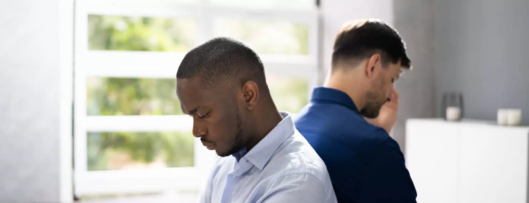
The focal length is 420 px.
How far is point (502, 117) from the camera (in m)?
2.287
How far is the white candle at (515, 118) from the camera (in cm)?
224.2
